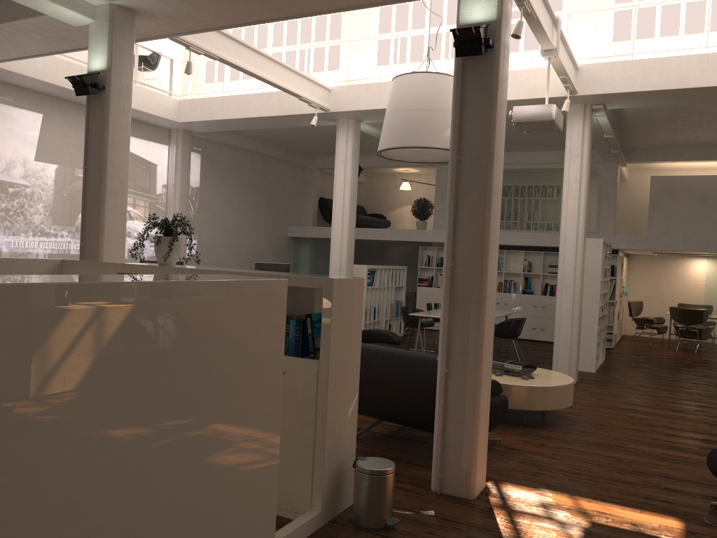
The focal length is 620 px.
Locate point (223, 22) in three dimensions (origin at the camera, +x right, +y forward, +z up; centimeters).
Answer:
(-173, 795, 316)

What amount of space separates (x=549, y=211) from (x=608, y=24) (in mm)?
7055

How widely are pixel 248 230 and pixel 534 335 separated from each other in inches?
346

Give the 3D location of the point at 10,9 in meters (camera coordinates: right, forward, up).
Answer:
(-4.69, 8.35, 3.49)

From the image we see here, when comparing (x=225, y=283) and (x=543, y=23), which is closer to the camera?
(x=225, y=283)

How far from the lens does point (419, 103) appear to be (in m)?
8.70

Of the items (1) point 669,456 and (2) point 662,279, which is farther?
(2) point 662,279

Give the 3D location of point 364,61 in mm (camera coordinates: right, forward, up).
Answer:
(129, 13445, 4480)

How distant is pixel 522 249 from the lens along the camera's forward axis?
58.6 feet

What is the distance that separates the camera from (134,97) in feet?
43.2

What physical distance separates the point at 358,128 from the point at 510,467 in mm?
8811

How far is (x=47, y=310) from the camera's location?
2.57 m

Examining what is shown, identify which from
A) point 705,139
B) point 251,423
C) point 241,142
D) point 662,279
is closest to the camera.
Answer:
point 251,423

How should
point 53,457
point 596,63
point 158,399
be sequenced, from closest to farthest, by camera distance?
1. point 53,457
2. point 158,399
3. point 596,63

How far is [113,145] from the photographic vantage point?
7.64 m

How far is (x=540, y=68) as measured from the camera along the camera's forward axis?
1070 centimetres

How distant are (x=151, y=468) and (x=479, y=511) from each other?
3104 mm

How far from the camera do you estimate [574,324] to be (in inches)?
438

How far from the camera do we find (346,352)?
500cm

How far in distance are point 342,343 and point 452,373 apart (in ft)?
3.94

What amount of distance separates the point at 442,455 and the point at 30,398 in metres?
3.87

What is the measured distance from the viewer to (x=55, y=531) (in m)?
2.66

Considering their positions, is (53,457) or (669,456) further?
(669,456)
